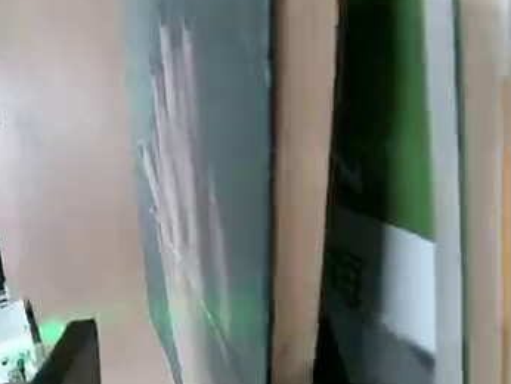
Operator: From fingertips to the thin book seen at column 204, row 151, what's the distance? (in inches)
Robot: approx 2.0 inches
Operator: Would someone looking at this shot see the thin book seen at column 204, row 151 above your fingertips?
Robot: yes
